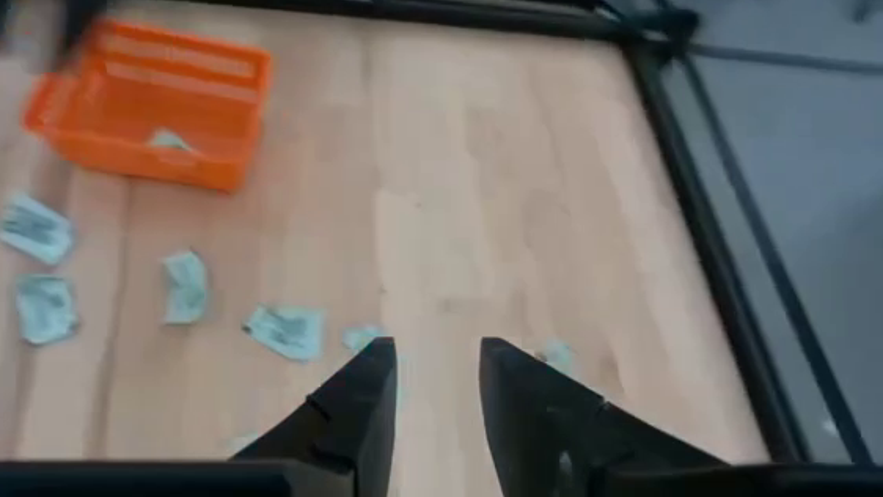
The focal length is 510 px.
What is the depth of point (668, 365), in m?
0.419
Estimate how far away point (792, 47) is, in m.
2.191
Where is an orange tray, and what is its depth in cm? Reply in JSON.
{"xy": [151, 112], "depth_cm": 41.7}
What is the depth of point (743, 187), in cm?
177.8
